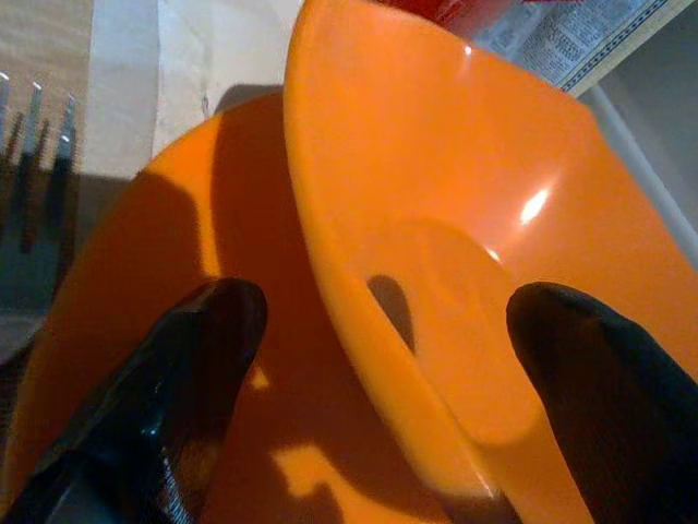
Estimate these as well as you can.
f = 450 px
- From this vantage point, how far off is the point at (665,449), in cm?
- around 6.0 cm
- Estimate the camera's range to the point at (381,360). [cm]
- around 6.8 cm
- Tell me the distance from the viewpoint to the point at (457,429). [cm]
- around 6.4 cm
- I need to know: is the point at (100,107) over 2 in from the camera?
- yes
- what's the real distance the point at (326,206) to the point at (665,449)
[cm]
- around 6.4 cm
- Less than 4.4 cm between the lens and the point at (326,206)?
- no
